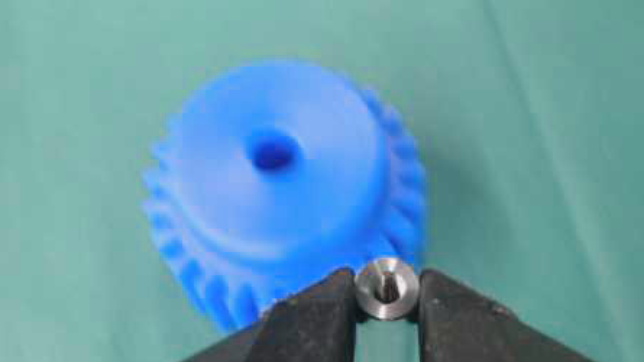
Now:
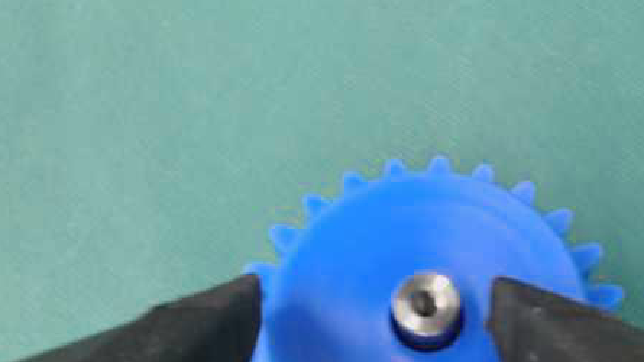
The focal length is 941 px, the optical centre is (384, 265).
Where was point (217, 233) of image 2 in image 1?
[140, 135]
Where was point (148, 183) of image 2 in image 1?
[87, 105]
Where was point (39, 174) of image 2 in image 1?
[7, 105]
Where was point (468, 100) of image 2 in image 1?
[319, 33]
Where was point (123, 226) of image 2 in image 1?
[70, 135]
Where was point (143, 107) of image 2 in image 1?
[82, 55]
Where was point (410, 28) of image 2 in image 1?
out of view
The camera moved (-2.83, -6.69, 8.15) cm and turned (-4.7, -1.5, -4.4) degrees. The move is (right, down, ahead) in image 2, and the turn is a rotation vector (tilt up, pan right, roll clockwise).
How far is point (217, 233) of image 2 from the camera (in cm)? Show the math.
In image 1: (140, 135)
Lens distortion: small
Without the rotation = (140, 135) rotated by (4.7, 1.5, 4.4) degrees = (176, 39)
Shift in y = 39 − 233 = -194 px
Pixels from centre = 39 − 265 = -226 px
Depth = (focal length × move down − pixels from centre × move ahead) ÷ shift = (941 × (-6.69) − (-226) × 8.15) ÷ (-194) = (-6295.29 − (-1841.9)) ÷ (-194) = -4453.39 ÷ (-194) = 23.0 cm
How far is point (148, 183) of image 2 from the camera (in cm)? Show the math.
In image 1: (87, 105)
Lens distortion: small
Without the rotation = (87, 105) rotated by (4.7, 1.5, 4.4) degrees = (125, 4)
Shift in y = 4 − 183 = -179 px
Pixels from centre = 4 − 265 = -261 px
Depth = (focal length × move down − pixels from centre × move ahead) ÷ shift = (941 × (-6.69) − (-261) × 8.15) ÷ (-179) = (-6295.29 − (-2127.15)) ÷ (-179) = -4168.14 ÷ (-179) = 23.3 cm
